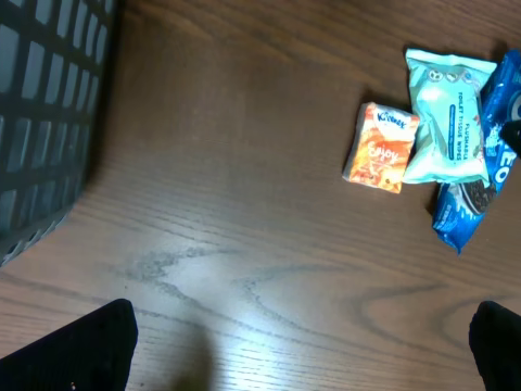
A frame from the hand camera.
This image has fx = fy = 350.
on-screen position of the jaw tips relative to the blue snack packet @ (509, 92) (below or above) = Below.
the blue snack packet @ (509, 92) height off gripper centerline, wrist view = Up by 1.6 cm.
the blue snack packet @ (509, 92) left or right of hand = Right.
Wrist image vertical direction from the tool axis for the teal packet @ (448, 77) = Up.
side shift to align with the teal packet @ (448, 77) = Right by 13.0 cm.
